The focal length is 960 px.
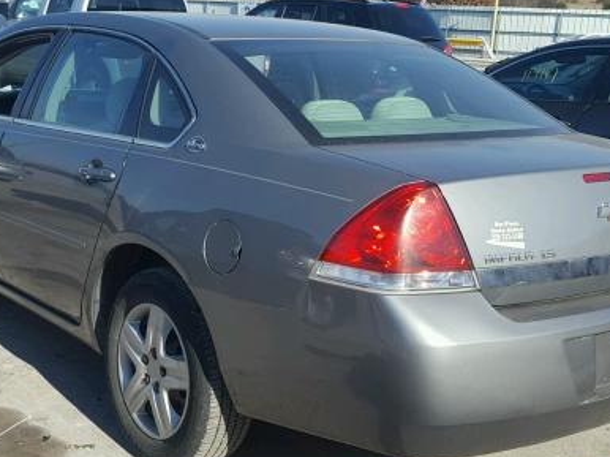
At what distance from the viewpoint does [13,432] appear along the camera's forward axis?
149 inches

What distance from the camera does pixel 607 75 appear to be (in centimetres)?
647

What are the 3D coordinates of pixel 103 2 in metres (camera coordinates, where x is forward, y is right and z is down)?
(12.89, -2.74, -3.07)

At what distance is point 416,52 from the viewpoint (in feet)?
13.9

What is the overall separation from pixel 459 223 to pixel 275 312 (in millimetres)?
607

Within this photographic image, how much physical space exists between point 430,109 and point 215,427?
57.4 inches

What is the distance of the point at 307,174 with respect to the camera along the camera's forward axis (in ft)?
9.79

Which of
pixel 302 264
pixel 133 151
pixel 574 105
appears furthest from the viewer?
pixel 574 105

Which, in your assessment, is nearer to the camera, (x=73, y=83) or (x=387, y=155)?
(x=387, y=155)

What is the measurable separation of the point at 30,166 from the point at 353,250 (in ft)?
6.05

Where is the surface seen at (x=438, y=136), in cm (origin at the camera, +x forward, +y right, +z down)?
(341, 47, -32)

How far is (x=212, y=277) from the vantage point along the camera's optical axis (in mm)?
3113

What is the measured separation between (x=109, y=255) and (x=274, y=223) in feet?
3.07

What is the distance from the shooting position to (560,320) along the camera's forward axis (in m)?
2.91

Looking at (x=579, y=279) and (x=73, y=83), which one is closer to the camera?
(x=579, y=279)

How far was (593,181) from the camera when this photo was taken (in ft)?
10.1

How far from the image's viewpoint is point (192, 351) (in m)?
3.27

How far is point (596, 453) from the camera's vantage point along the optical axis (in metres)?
3.85

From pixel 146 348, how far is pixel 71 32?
1576 millimetres

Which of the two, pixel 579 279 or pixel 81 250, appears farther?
pixel 81 250

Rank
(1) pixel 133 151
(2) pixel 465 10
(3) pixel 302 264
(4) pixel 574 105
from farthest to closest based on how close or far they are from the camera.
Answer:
(2) pixel 465 10, (4) pixel 574 105, (1) pixel 133 151, (3) pixel 302 264

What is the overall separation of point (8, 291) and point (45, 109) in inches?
33.6

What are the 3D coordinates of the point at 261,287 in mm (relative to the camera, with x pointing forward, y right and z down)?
(2952, -133, 177)
